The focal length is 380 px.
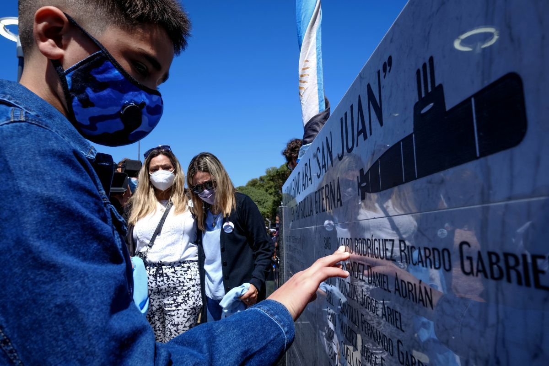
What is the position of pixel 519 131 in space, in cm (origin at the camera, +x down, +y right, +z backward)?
(-8, 40, -62)

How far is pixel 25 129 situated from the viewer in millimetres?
730

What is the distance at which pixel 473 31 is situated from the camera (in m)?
0.74

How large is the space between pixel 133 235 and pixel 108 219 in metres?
2.60

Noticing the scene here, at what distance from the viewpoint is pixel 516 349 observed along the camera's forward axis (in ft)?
2.12

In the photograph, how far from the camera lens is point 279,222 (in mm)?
4898

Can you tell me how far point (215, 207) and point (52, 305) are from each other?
2700mm

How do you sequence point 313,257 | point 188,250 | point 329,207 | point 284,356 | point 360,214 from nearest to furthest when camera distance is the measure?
point 360,214, point 329,207, point 313,257, point 188,250, point 284,356

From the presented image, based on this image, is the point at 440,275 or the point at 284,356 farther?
the point at 284,356

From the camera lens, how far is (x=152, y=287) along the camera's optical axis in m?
3.03

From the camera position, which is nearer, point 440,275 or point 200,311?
point 440,275

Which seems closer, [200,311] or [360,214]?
[360,214]

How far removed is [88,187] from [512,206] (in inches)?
31.4

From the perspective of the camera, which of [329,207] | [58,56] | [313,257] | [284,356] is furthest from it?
[284,356]

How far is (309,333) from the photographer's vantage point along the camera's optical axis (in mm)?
2717

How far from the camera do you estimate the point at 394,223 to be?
1121mm

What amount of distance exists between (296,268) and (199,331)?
2381 mm

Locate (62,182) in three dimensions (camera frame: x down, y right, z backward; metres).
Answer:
(0.00, -0.40, -0.71)

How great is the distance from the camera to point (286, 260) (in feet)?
13.9

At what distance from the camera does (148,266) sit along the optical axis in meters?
3.08

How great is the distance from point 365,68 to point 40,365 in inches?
51.8

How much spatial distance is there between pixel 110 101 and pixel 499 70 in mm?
1054

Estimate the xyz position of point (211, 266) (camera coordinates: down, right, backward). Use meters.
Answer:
(0.71, -0.54, -3.23)
